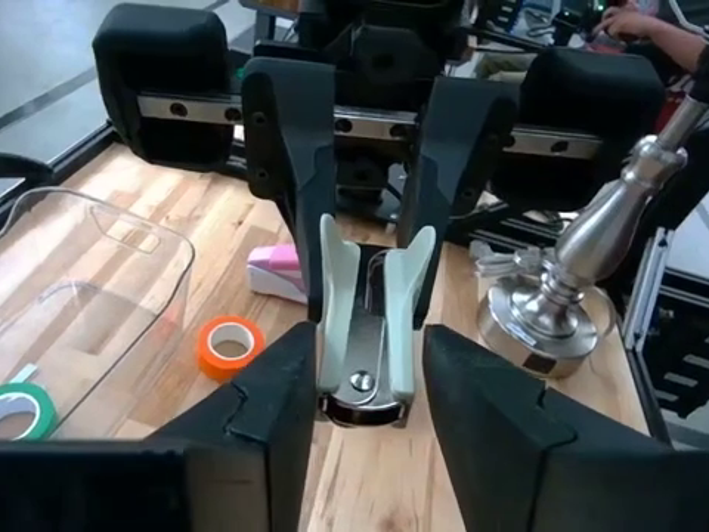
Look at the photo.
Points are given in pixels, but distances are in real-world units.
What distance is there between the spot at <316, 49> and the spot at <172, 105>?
Roughly 5.6 centimetres.
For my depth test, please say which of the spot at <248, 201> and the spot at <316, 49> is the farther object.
The spot at <248, 201>.
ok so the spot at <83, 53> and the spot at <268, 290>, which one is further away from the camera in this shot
The spot at <83, 53>.
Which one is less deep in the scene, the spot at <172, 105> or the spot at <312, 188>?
The spot at <312, 188>.
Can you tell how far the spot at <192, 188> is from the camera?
Roughly 63.8 centimetres.
